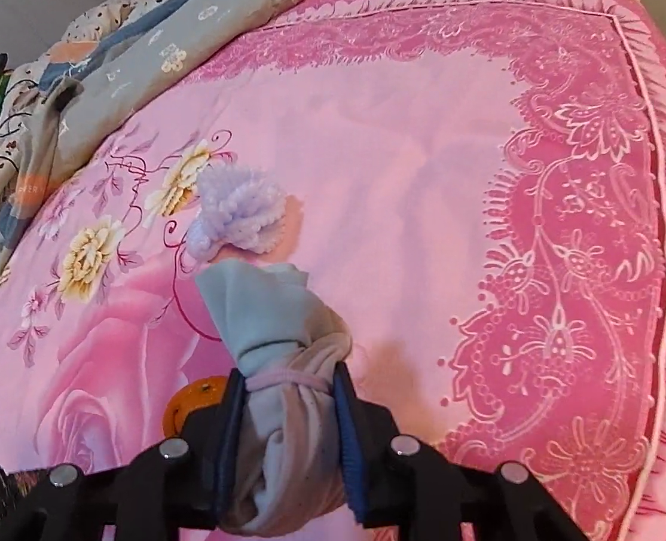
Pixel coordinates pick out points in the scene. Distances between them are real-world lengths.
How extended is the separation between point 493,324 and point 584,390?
0.203 feet

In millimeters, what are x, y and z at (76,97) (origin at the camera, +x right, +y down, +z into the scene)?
(-481, -349, 525)

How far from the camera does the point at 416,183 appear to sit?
0.24 m

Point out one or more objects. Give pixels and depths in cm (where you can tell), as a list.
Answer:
- pink rose-print cover (465, 214): 21.6 cm
- orange (190, 404)

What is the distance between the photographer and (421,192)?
237mm

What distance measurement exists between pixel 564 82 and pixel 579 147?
0.247ft

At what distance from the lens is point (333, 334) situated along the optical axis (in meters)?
0.12

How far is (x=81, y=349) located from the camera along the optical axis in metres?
0.28

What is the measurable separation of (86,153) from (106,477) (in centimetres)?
59.6

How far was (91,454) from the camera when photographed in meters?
0.22

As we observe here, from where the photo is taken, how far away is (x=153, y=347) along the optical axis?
0.26 metres

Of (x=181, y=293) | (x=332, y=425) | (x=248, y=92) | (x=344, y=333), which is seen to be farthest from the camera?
(x=248, y=92)

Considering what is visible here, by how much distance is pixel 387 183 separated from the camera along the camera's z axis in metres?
0.25

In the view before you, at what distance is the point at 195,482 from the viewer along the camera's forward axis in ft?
0.22

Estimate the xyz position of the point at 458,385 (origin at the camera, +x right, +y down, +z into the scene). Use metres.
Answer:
(0.064, 0.056, 0.172)

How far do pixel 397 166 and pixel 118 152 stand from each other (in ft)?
1.32

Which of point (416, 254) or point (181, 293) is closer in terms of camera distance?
point (416, 254)

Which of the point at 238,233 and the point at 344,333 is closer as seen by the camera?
the point at 344,333
